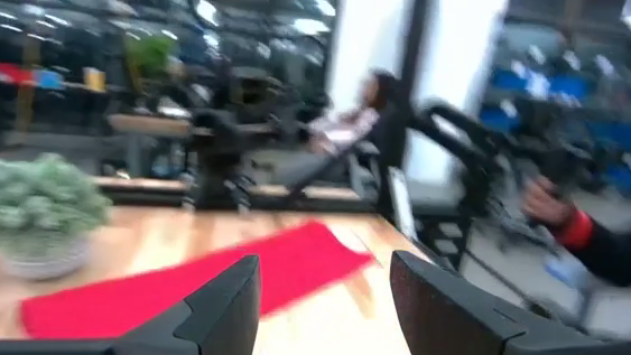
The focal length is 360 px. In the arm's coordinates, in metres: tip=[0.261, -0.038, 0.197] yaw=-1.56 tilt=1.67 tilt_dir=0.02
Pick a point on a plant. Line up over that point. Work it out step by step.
Plant: at (26, 205)
Where the gripper would land: below the image
Gap right in the image ≈ -0.284 m
Gap up in the image ≈ 0.262 m
Image right, in the arm's axes = (cos(yaw), sin(yaw)) = (cos(-1.56), sin(-1.56)) = (0.011, -1.000)
Image up, in the arm's axes = (-sin(yaw), cos(yaw)) = (1.000, 0.011)
Move = gap right × image right + gap up × image up = -0.284 × (0.011, -1.000) + 0.262 × (1.000, 0.011) = (0.259, 0.287) m
New position = tip + move = (0.261, -0.038) + (0.259, 0.287) = (0.520, 0.249) m
Distance to move = √(0.259² + 0.287²) = 0.387 m
Lined up before the move (within 0.02 m)? 0.387 ≥ 0.02, so no
